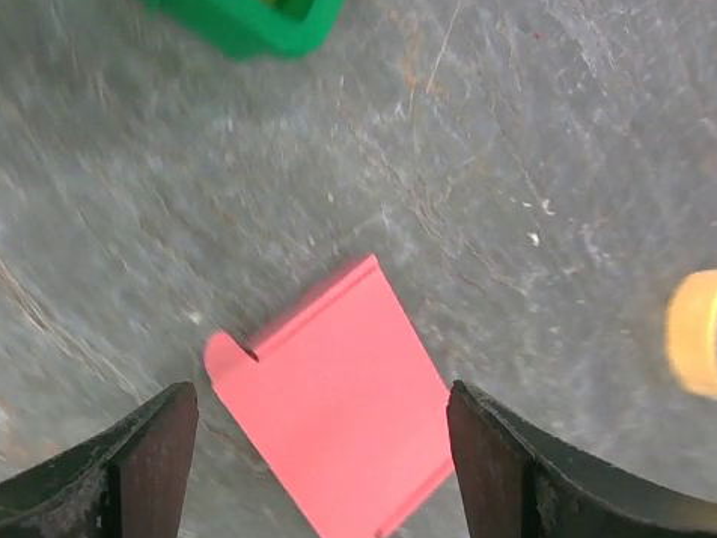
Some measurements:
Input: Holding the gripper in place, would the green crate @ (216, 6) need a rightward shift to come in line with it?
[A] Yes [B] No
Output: A
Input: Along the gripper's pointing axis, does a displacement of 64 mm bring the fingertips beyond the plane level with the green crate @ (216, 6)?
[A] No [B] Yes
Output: A
